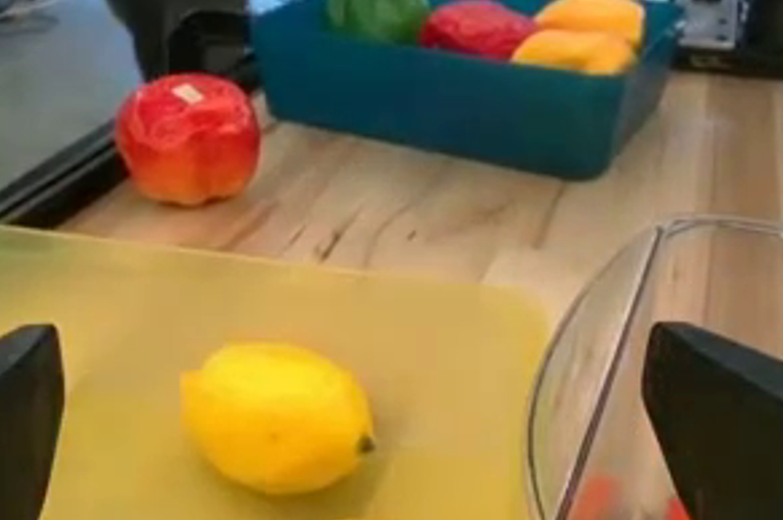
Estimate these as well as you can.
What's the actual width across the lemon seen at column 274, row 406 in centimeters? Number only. 6.2
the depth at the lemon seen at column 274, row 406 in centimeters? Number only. 27.5
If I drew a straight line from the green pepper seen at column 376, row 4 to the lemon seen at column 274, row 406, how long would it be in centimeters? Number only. 39.9
